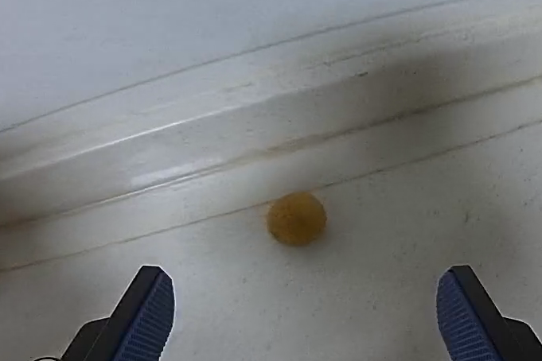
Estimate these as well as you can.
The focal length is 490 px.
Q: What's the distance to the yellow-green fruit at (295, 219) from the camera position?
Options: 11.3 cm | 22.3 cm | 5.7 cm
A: 22.3 cm
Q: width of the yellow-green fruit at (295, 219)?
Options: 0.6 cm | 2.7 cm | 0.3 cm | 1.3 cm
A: 2.7 cm
